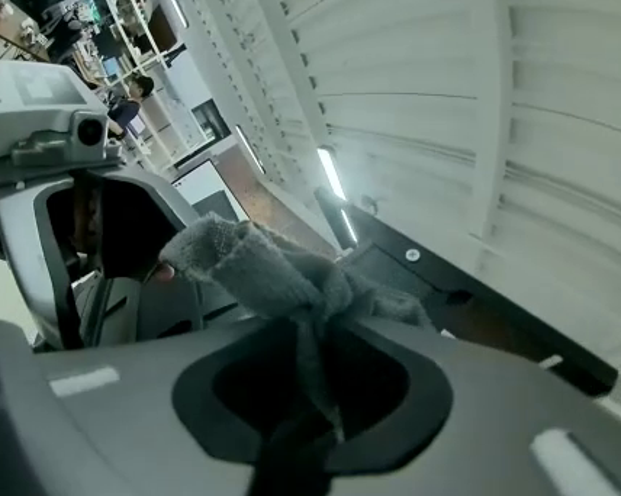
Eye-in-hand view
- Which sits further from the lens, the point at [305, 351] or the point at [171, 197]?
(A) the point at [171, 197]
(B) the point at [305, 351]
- (A)
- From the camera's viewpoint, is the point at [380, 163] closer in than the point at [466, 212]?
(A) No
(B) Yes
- (A)
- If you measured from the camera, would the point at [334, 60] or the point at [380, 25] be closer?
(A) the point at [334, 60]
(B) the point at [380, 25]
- (B)
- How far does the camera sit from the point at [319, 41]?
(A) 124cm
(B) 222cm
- (A)
